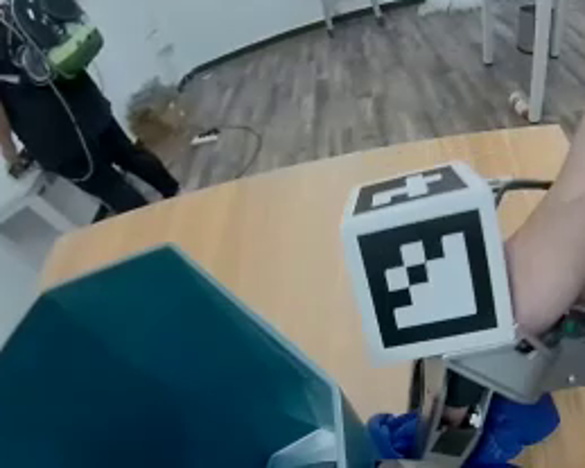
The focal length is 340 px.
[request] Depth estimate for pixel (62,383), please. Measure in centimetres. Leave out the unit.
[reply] 16.4
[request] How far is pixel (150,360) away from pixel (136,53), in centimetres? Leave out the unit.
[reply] 384.8
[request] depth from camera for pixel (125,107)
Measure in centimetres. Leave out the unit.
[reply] 302.6
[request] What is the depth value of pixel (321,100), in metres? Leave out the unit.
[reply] 2.460
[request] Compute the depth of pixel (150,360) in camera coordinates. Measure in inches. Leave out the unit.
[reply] 7.1
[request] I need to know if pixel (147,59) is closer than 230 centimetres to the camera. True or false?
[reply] false
